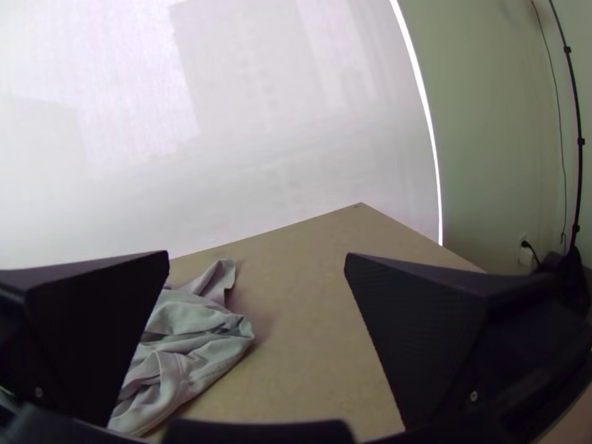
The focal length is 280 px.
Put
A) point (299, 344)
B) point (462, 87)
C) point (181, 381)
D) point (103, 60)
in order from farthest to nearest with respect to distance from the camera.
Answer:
point (462, 87) → point (103, 60) → point (299, 344) → point (181, 381)

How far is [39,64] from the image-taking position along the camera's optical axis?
14.50 inches

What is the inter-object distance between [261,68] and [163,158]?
276 millimetres

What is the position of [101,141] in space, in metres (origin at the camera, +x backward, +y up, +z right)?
(-0.471, 0.160, -0.403)

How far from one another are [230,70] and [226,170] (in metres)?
0.209

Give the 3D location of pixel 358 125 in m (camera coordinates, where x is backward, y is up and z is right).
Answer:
(-0.601, 0.213, 0.146)

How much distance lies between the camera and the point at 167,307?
0.959 ft

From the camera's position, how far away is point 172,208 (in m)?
0.544

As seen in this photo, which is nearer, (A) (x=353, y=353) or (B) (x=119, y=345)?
(B) (x=119, y=345)

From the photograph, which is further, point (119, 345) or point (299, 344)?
point (299, 344)

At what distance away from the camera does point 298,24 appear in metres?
0.505

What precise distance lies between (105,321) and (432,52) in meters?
0.832

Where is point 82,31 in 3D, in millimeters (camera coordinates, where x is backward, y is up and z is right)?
(-381, 414, -463)

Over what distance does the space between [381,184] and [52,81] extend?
819 millimetres

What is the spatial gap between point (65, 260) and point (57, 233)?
2.73 inches

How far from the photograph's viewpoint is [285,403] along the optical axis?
19.9 cm

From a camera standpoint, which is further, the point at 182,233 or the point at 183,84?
the point at 182,233

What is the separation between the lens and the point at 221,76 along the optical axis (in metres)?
0.500

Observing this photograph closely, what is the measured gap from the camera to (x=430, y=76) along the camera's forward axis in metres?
0.616

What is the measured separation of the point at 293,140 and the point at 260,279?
1.010ft

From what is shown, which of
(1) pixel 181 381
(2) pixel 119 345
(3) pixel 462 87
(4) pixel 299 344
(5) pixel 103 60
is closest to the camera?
(2) pixel 119 345

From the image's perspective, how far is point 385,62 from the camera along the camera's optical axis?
1.894 ft

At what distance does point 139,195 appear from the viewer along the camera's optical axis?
0.520 metres
